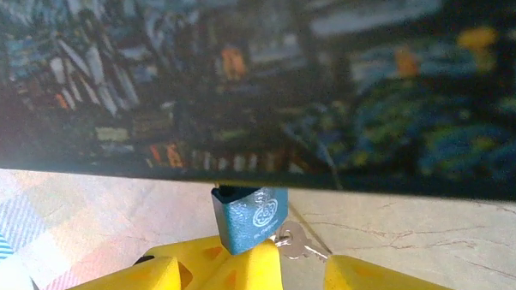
In the OpenGL convention, where the camera looks down the negative z axis, which object has a z value nearer to zero, the small silvery key near [294, 241] or the padlock?
the padlock
If the padlock is ranked as less distant from the camera than the small silvery key near [294, 241], is that ranking wrong or correct?
correct
